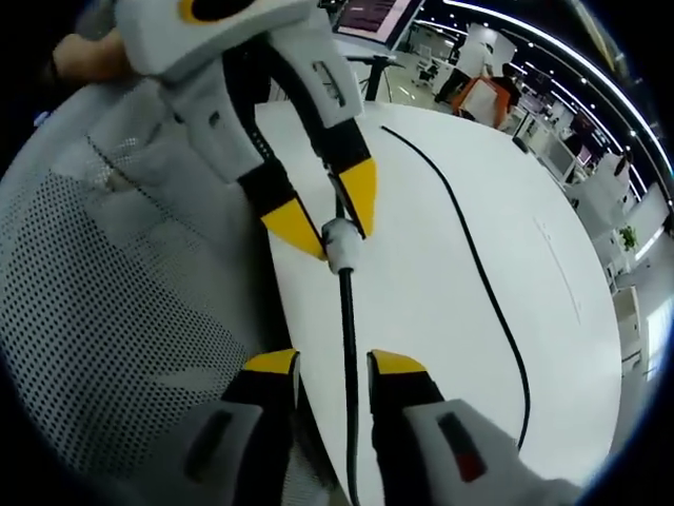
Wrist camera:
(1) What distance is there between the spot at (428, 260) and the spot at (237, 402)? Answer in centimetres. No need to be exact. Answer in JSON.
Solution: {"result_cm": 25}
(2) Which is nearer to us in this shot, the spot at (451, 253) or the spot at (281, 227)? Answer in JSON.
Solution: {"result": "spot at (281, 227)"}
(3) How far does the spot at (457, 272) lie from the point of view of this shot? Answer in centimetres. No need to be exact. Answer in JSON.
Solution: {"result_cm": 26}
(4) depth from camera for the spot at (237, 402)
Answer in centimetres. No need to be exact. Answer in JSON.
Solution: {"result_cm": 6}
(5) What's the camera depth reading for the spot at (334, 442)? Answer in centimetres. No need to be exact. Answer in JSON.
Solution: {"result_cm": 15}
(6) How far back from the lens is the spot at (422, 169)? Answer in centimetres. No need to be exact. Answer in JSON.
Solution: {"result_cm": 36}
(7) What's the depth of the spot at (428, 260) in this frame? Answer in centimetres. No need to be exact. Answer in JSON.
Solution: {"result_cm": 26}
